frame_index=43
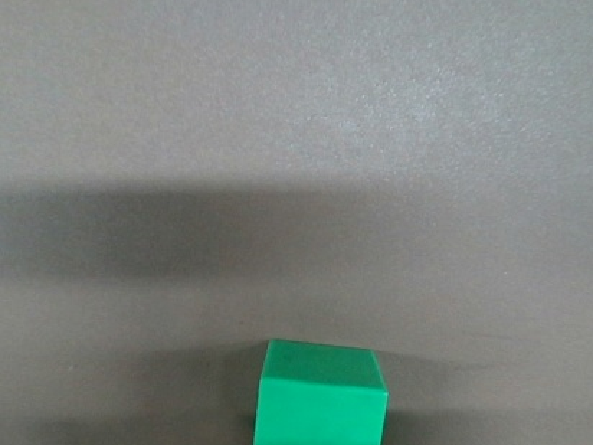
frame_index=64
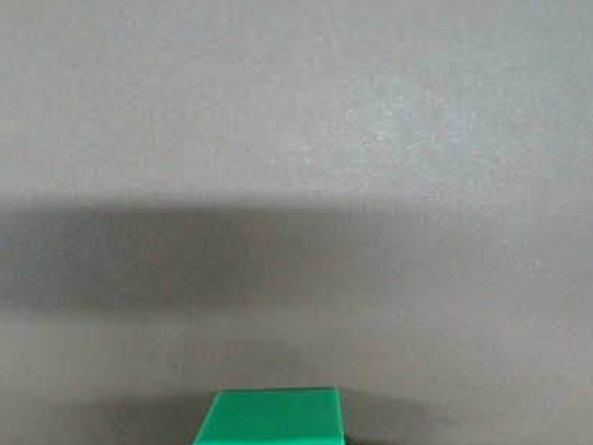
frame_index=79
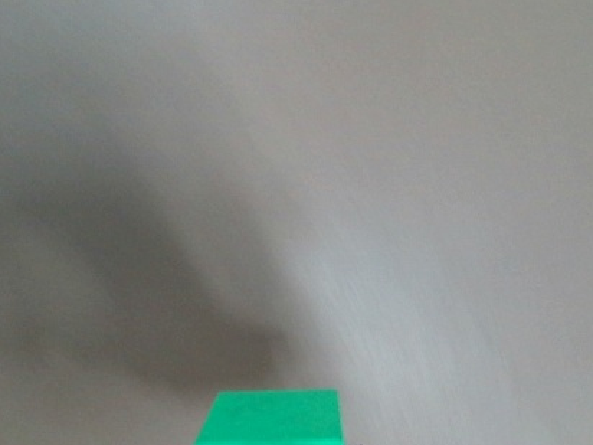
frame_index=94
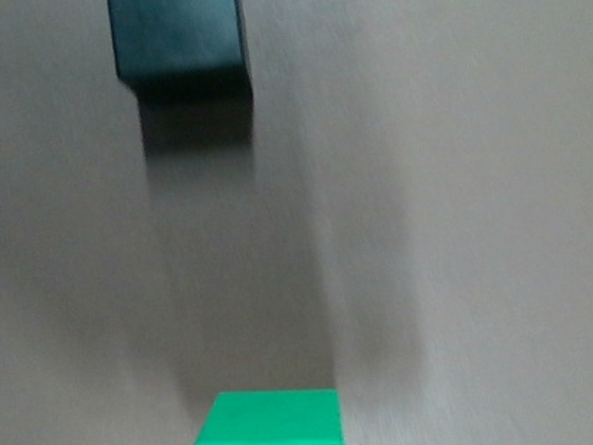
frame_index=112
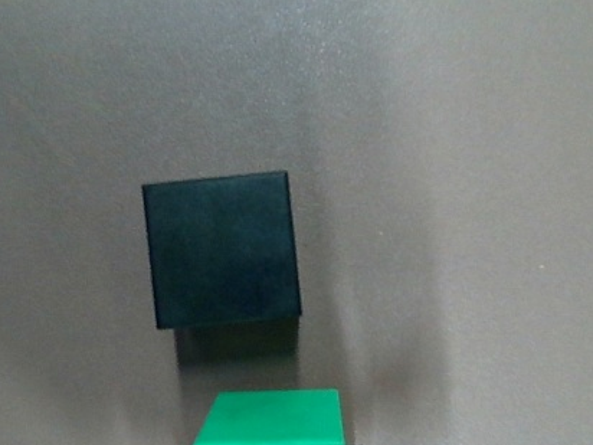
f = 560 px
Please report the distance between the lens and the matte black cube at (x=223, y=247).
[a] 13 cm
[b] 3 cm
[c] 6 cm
[a] 13 cm
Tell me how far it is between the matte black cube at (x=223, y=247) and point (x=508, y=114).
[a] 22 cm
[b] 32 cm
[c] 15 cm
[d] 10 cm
[d] 10 cm
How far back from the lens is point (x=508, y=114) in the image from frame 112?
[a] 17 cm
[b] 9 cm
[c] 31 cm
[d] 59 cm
[a] 17 cm
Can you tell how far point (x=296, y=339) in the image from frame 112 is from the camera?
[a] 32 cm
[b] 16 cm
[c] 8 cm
[b] 16 cm
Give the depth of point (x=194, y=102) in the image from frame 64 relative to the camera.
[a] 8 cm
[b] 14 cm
[b] 14 cm
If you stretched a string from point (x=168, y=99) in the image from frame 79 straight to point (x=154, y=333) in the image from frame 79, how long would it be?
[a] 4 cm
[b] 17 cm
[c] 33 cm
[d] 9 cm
[d] 9 cm
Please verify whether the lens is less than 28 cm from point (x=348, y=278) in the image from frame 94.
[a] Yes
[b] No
[a] Yes
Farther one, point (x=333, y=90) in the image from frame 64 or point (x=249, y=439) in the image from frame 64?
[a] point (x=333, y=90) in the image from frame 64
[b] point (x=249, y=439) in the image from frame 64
[a] point (x=333, y=90) in the image from frame 64
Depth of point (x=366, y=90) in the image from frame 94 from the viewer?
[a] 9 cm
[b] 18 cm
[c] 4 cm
[b] 18 cm
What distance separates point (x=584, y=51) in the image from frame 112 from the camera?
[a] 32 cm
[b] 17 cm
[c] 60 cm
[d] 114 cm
[b] 17 cm
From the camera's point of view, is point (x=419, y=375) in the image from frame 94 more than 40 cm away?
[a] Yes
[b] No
[b] No
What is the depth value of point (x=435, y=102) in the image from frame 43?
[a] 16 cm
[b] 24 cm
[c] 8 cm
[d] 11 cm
[a] 16 cm
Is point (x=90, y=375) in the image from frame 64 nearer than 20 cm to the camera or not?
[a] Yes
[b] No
[a] Yes
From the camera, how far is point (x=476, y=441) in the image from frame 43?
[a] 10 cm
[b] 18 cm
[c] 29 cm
[b] 18 cm
